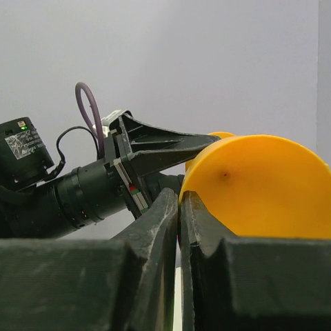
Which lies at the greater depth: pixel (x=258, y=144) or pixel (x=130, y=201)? pixel (x=130, y=201)
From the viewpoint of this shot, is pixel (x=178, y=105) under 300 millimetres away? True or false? False.
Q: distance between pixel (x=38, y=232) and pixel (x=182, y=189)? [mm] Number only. 181
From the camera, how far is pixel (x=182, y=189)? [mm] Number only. 137
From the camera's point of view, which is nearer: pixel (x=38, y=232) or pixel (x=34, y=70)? pixel (x=38, y=232)
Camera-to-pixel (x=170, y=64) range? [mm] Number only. 607
